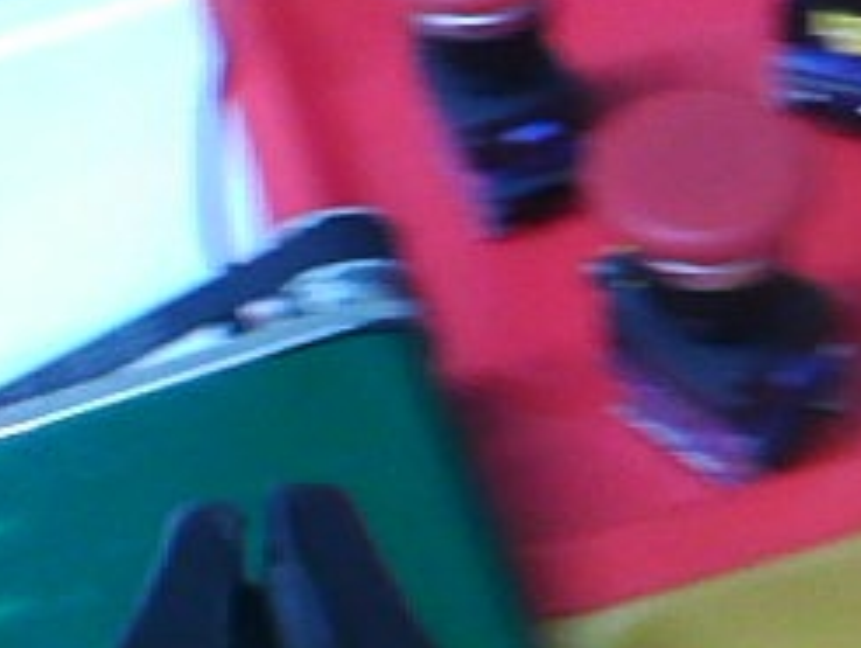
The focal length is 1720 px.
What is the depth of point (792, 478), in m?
0.295
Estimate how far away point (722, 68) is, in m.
0.398
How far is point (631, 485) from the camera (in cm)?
33.4
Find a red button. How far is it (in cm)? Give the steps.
Pixel: (701, 169)
Edges: (589, 176), (803, 176)
Size in pixels = 803 − 589 = 214 px
True size ≈ 3.4 cm
Distance = focal length × true size / size in pixels = 1720 × 3.4 / 214 = 27.3 cm
